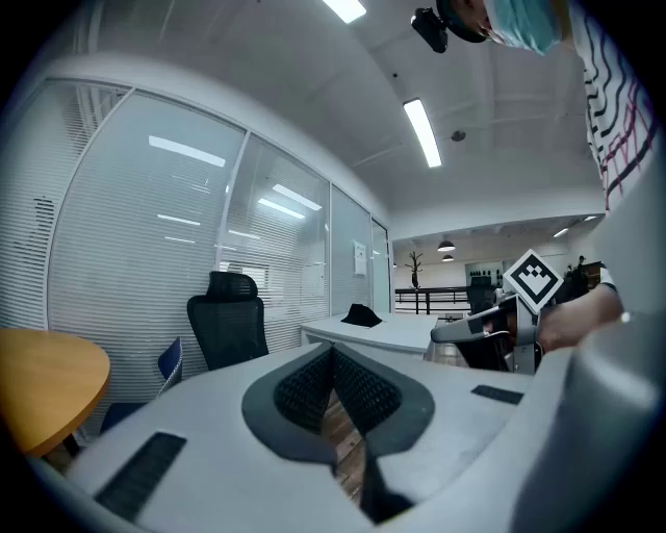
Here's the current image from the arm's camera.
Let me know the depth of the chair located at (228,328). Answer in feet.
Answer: around 2.5 ft
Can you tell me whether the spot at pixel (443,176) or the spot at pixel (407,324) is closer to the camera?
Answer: the spot at pixel (407,324)
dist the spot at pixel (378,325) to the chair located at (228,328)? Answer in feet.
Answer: around 3.6 ft
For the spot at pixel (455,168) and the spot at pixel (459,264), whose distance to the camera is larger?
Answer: the spot at pixel (459,264)
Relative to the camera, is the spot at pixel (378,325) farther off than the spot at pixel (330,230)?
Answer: no
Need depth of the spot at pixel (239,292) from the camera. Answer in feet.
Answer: around 2.9 ft
